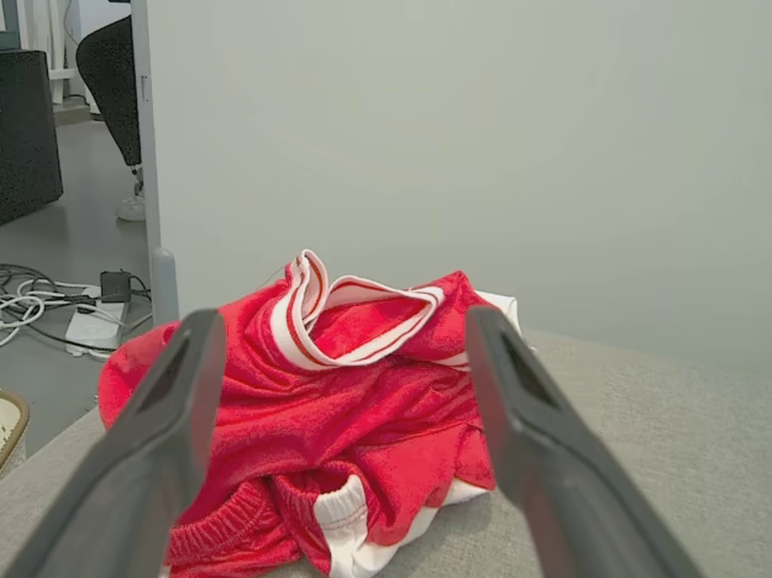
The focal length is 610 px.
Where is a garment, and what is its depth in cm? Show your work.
Position in the image: (345, 442)
Edge pixels: (322, 570), (364, 279)
Apparent size = √((364 − 322)² + (570 − 279)²) = 294 px
True size ≈ 14.3 cm
Distance = focal length × true size / apparent size = 610 × 14.3 / 294 = 29.7 cm
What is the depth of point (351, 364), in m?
0.270
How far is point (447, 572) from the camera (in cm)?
26.8
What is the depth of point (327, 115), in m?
0.800
